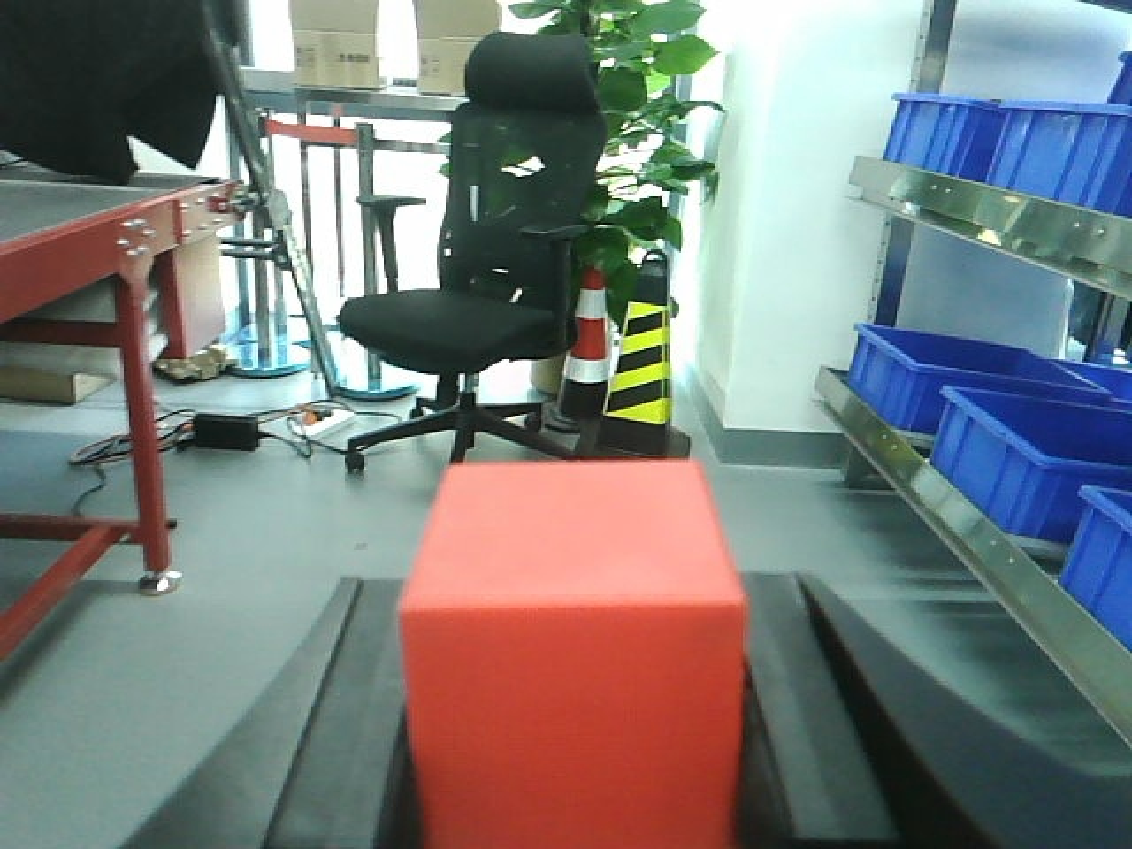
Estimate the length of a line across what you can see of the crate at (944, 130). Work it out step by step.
Actual size ≈ 14.1 cm
Edge pixels: (937, 170), (950, 97)
Apparent size = √((950 - 937)² + (170 - 97)²) = 74 px
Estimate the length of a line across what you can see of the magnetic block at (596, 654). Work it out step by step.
Actual size ≈ 3.2 cm
Edge pixels: (404, 654), (743, 654)
Apparent size = 743 - 404 = 339 px
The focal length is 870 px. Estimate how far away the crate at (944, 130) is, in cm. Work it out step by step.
Depth = focal length · actual size / apparent size = 870 · 14.1 / 74 = 165.8 cm
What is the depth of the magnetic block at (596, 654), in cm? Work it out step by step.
Depth = focal length · actual size / apparent size = 870 · 3.2 / 339 = 8.2 cm
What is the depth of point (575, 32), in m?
2.55
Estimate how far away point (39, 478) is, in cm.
228.2
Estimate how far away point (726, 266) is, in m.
2.60
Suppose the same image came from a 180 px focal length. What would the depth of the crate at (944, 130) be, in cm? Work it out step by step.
Depth = focal length · actual size / apparent size = 180 · 14.1 / 74 = 34.3 cm
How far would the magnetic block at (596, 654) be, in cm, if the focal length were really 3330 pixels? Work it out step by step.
Depth = focal length · actual size / apparent size = 3330 · 3.2 / 339 = 31.4 cm
